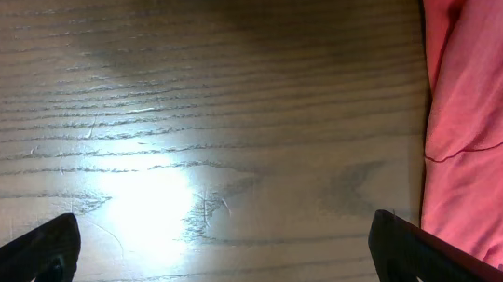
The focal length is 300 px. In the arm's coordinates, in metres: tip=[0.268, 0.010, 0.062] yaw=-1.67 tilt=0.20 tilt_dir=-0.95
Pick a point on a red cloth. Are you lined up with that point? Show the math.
Red cloth: at (471, 215)
Where the gripper would land: (201, 150)
Gap right in the picture: about 0.175 m
Gap up in the picture: about -0.050 m
Picture right, in the arm's axes = (cos(yaw), sin(yaw)) = (cos(-1.67), sin(-1.67)) = (-0.099, -0.995)
Picture up, in the arm's axes = (-sin(yaw), cos(yaw)) = (0.995, -0.099)
Move = gap right * picture right + gap up * picture up = 0.175 * (-0.099, -0.995) + (-0.050) * (0.995, -0.099) = (-0.067, -0.169) m
Goal = tip + move = (0.268, 0.010) + (-0.067, -0.169) = (0.201, -0.159) m
Distance to move = sqrt((-0.067)^2 + (-0.169)^2) = 0.182 m
Lined up (within 0.02 m)? 0.182 >= 0.02, so no
